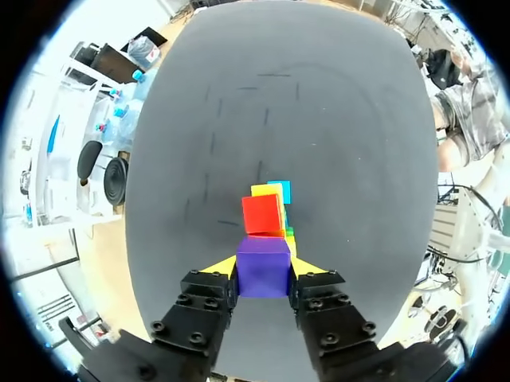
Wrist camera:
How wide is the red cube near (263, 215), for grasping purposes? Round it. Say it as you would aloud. Three centimetres
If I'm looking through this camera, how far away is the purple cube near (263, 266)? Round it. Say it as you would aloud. Ten centimetres
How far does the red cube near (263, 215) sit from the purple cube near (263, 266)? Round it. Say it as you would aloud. Five centimetres
